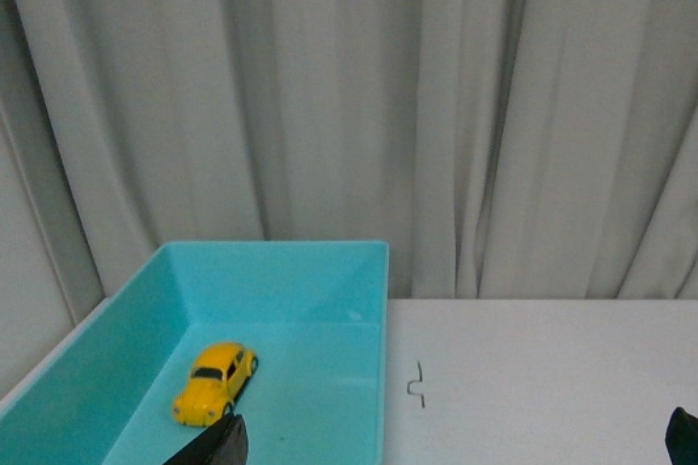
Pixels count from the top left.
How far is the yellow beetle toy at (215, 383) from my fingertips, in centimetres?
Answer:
The fingertips are 38.3 centimetres from the yellow beetle toy at (215, 383).
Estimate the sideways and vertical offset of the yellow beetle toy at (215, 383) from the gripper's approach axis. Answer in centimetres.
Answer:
In the gripper frame, pointing the fingers straight at the yellow beetle toy at (215, 383) calls for a shift of 16.7 centimetres to the left and 20.8 centimetres down.
